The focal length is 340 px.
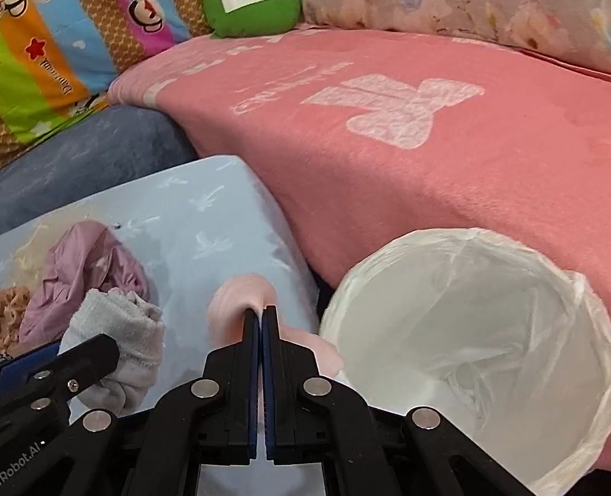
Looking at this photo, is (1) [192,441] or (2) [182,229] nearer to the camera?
(1) [192,441]

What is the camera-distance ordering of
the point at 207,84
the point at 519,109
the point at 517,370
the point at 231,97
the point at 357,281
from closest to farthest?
the point at 357,281, the point at 517,370, the point at 519,109, the point at 231,97, the point at 207,84

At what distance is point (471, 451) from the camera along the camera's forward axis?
2.34 inches

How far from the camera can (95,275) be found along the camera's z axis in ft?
0.856

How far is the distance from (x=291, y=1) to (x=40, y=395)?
51.08 inches

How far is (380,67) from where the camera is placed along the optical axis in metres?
0.591

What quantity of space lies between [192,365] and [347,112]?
14.36 inches

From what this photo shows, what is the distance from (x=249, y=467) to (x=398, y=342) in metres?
0.243

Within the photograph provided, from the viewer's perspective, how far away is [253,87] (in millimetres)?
576

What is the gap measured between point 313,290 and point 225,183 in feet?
0.717

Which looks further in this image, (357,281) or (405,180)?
(405,180)

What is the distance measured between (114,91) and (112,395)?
1067 millimetres

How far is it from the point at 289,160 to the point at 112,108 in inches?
29.96

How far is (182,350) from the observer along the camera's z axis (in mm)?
265

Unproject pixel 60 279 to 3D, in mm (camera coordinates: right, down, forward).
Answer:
(-210, 29, 242)

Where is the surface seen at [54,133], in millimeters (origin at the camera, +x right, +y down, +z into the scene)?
(-771, -361, 820)

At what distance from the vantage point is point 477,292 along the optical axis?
32.9 centimetres

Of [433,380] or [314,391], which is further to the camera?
[433,380]

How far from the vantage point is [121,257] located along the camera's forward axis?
10.94 inches

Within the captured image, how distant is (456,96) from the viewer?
1.514 feet

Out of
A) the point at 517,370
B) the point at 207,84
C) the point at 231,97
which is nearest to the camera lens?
the point at 517,370

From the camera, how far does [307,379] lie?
83 mm

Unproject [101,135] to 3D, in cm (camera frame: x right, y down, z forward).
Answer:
(-50.8, -28.6, 72.5)
